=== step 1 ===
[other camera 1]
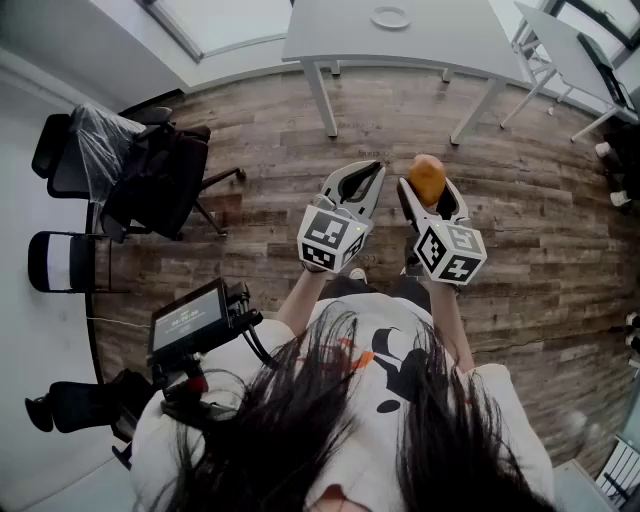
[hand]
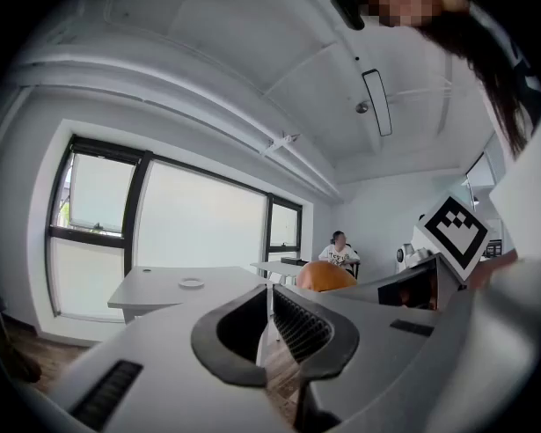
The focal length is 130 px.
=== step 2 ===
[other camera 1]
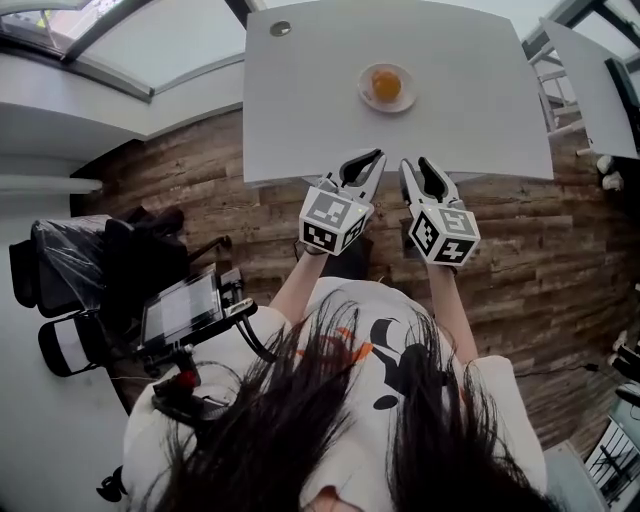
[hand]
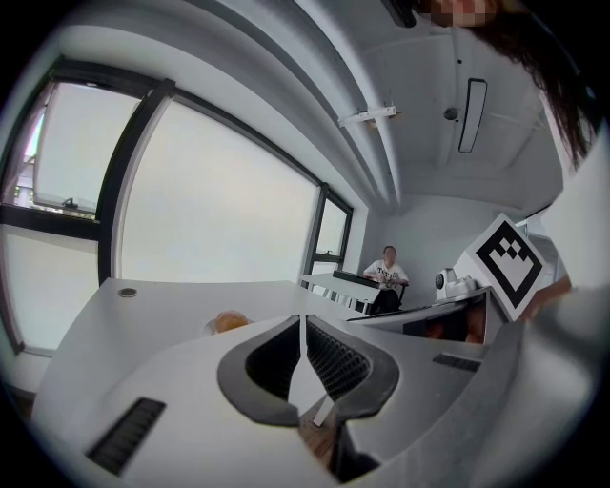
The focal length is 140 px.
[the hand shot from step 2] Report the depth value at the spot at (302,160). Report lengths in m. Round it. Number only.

1.2

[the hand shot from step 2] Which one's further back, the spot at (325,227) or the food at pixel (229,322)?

spot at (325,227)

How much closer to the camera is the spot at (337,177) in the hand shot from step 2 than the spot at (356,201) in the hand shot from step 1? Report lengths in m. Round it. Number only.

1.3

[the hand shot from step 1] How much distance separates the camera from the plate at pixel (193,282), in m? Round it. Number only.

0.6

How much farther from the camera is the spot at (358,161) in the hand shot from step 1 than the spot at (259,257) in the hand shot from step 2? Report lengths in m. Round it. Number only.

1.5

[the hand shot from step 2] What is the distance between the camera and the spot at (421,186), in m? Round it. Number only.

2.3

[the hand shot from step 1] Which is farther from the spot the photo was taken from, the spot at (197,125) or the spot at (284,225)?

spot at (284,225)

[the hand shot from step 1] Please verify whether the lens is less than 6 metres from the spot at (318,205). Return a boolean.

true

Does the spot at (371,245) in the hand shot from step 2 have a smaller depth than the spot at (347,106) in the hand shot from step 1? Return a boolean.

false

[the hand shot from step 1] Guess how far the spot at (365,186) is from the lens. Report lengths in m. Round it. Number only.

2.5

